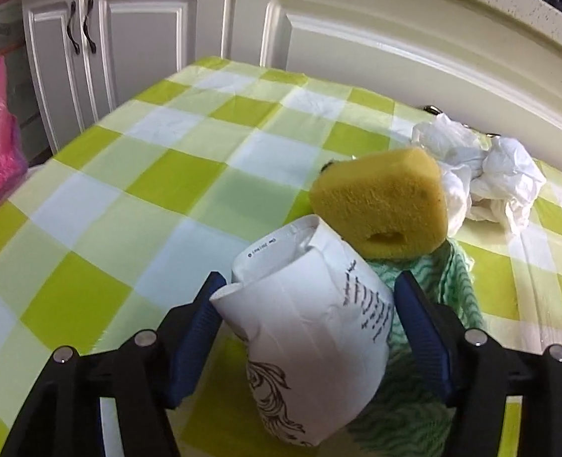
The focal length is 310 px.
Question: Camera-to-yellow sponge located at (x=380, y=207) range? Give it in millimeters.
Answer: 140 mm

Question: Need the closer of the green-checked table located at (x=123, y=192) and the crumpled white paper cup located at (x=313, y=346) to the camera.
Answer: the crumpled white paper cup

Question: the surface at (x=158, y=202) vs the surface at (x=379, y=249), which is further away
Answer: the surface at (x=158, y=202)

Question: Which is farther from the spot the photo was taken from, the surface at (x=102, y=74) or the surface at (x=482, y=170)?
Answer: the surface at (x=102, y=74)

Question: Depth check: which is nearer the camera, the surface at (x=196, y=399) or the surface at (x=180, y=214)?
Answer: the surface at (x=196, y=399)

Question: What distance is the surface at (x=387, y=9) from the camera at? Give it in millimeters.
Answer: 288 mm

